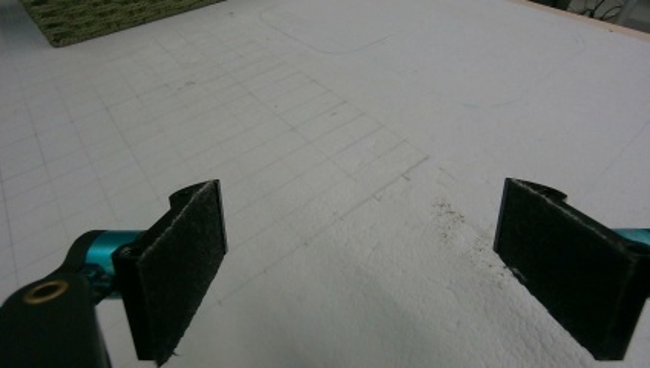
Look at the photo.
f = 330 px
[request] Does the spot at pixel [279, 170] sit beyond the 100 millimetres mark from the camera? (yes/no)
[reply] Yes
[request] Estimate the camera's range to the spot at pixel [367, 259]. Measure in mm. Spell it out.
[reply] One hundred sixty-two millimetres
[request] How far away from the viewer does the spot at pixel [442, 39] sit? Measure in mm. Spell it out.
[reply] Three hundred thirteen millimetres
